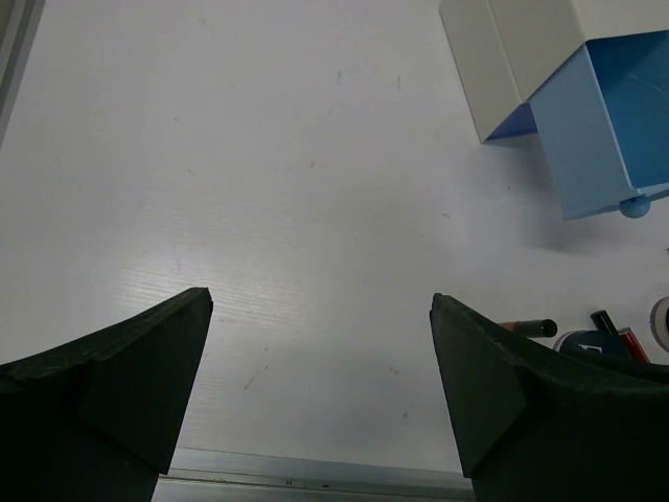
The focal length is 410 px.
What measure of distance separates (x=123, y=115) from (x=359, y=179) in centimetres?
23.7

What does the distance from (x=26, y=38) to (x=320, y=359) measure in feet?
1.395

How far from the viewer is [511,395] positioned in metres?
0.081

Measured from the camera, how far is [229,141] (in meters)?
0.401

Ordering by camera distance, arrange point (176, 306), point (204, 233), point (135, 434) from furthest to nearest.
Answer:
point (204, 233) → point (176, 306) → point (135, 434)

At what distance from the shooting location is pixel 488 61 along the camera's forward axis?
0.389m

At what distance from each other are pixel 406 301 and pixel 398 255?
0.045 m

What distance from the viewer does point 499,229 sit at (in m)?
0.413

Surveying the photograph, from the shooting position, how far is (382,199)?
40.6 cm

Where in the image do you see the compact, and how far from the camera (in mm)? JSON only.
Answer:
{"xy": [585, 341], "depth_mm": 373}

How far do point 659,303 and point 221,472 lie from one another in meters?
0.451

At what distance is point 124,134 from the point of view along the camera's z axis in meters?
0.391

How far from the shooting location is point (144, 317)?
11.1 centimetres

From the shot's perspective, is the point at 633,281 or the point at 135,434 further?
the point at 633,281

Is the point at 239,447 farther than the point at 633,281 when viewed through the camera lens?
No

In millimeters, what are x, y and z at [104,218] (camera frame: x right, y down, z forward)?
(-211, -34, 373)

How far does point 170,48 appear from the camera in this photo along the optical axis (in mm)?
415

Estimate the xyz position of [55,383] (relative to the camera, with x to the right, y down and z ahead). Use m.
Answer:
(-0.047, 0.022, 0.069)
